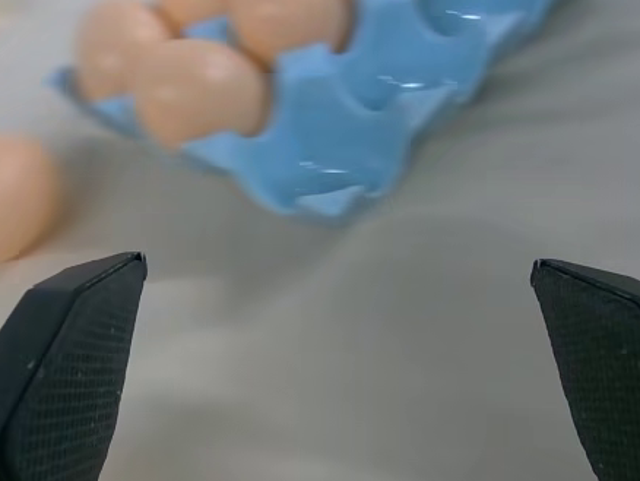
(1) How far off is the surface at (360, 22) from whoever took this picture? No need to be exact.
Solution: 186 mm, roughly.
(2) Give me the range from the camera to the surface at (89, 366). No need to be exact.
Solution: 75 mm from the camera.
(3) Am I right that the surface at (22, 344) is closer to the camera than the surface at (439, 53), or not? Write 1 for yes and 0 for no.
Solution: 1
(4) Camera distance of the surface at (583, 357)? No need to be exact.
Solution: Its depth is about 87 mm.
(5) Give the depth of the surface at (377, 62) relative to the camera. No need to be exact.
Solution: It's 186 mm away.
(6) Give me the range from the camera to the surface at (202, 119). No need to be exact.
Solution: Close to 165 mm.
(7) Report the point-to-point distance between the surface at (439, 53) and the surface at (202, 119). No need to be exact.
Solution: Close to 81 mm.
